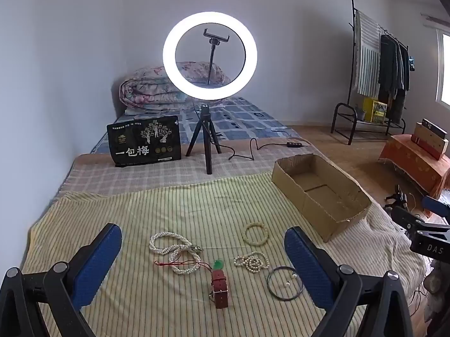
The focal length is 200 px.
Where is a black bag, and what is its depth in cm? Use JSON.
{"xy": [141, 141], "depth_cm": 60.5}
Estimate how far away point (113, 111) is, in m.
1.154
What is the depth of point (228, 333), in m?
0.212
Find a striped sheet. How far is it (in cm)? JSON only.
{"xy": [144, 306], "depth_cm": 25.0}
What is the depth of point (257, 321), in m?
0.225
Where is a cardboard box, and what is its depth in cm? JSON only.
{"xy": [328, 198], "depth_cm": 44.8}
